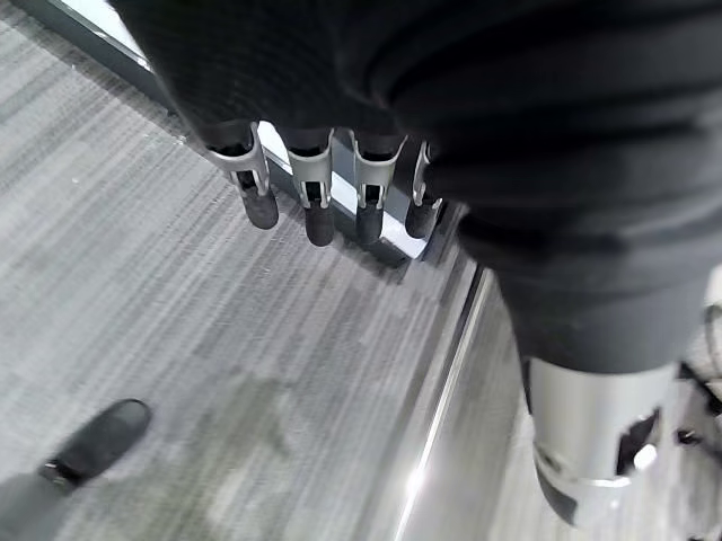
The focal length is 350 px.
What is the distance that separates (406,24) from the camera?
51mm

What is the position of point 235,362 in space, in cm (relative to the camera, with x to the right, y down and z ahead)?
(-20.1, 10.8, 53.2)

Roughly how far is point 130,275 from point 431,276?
0.507 m

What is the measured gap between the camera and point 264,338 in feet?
1.823

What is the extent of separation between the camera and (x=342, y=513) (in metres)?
0.549

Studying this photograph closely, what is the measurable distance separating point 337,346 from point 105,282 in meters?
0.346

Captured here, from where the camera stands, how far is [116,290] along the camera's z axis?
493 mm

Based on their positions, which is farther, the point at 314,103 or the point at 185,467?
the point at 185,467

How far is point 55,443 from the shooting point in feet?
1.422

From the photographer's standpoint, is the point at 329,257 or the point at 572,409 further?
the point at 329,257

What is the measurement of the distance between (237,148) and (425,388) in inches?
23.54

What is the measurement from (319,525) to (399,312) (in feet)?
1.189

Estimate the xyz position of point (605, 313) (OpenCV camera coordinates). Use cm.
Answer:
(3.8, 0.4, 5.7)

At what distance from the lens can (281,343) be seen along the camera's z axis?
1.849 feet

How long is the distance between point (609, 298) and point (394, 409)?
598 millimetres

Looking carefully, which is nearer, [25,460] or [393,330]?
[25,460]

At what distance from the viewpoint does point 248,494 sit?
0.505 m

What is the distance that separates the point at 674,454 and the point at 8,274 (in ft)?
4.223

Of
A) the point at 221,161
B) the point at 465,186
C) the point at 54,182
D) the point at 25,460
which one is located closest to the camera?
the point at 465,186

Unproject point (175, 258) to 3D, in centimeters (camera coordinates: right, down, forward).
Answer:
(-28.9, -4.8, 52.9)

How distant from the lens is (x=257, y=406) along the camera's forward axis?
0.532 meters

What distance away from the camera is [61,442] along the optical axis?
0.436 metres

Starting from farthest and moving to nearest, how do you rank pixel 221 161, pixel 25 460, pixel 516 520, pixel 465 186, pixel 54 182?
pixel 516 520, pixel 54 182, pixel 25 460, pixel 221 161, pixel 465 186
